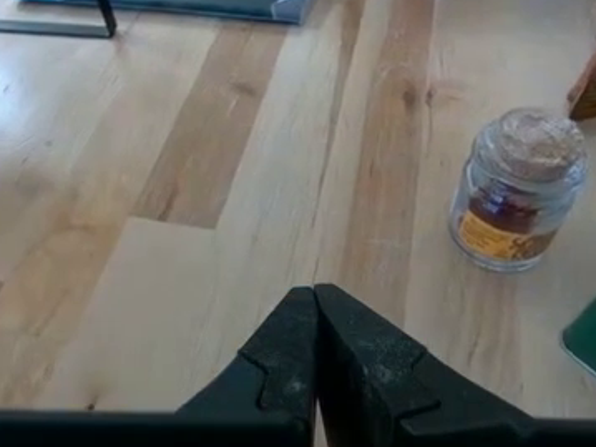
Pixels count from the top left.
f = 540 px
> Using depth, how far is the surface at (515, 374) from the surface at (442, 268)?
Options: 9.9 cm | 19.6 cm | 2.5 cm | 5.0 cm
5.0 cm
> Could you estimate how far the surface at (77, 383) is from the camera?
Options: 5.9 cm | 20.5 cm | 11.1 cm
20.5 cm
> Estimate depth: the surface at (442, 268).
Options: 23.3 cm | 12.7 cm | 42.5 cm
23.3 cm
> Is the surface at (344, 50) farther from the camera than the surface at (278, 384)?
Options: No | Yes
Yes
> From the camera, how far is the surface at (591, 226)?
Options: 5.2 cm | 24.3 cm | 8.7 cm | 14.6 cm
24.3 cm
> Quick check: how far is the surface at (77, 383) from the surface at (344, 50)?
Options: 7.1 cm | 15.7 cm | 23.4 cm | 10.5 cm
23.4 cm
